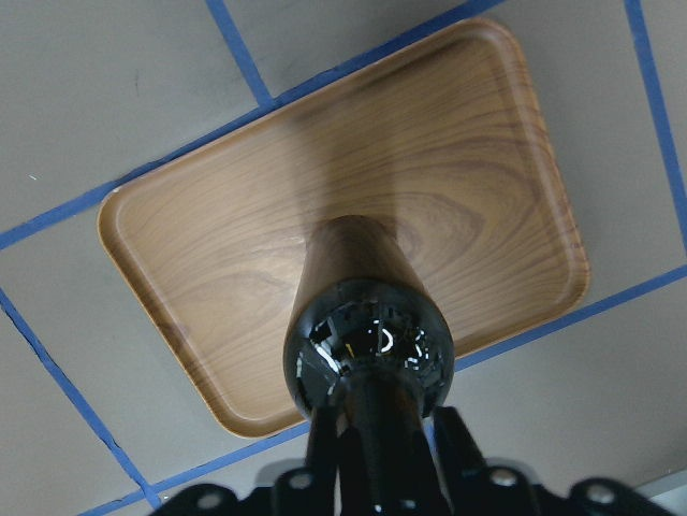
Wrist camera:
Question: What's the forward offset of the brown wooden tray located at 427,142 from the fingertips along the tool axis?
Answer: 19.6 centimeters

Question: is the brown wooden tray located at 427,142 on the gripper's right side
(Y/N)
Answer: Y

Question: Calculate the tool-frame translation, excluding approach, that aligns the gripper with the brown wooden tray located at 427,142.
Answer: right by 4.2 centimeters, up by 11.7 centimeters

